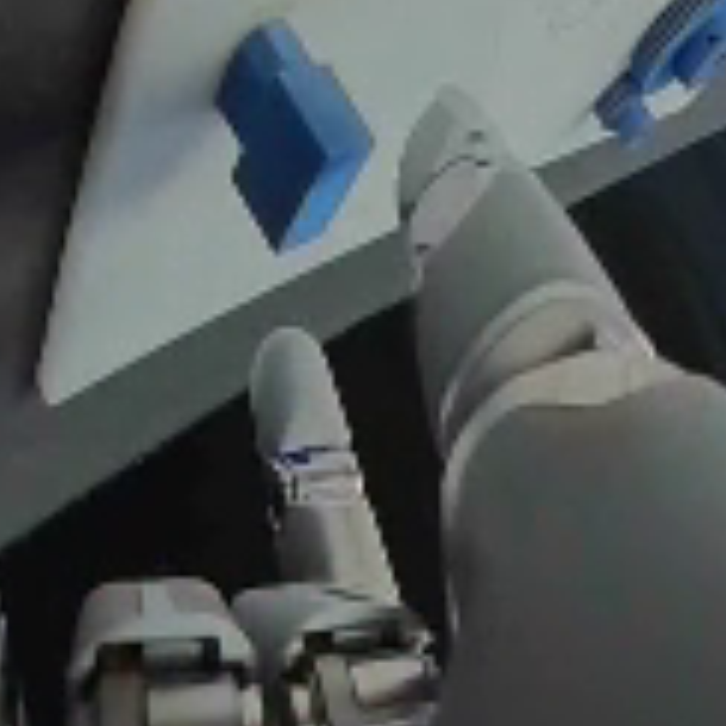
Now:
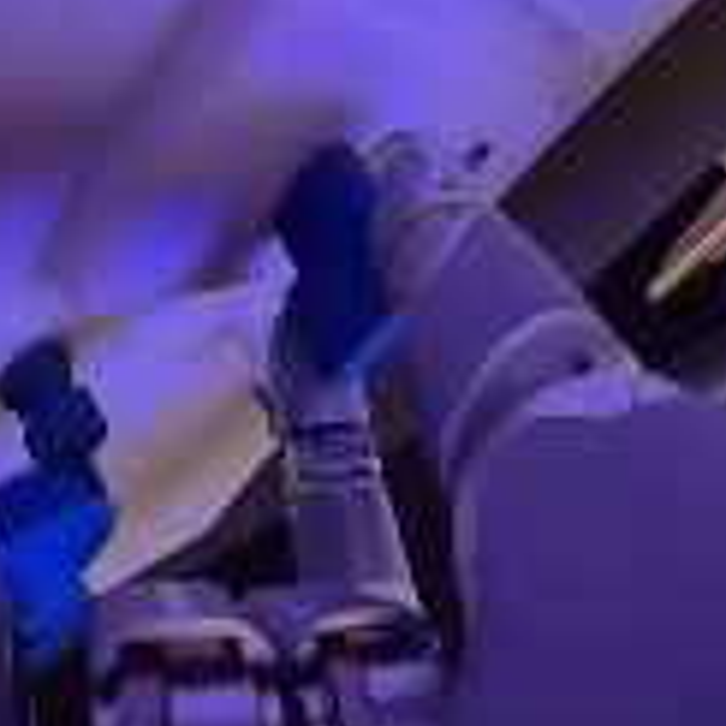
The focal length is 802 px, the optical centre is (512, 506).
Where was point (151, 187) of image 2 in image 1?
out of view
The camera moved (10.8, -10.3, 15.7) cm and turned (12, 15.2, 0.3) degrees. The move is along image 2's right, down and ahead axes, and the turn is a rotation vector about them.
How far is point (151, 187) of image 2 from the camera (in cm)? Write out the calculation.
Match in image 1: out of view, so can't triangulate
Depth ≈ 9.6 cm
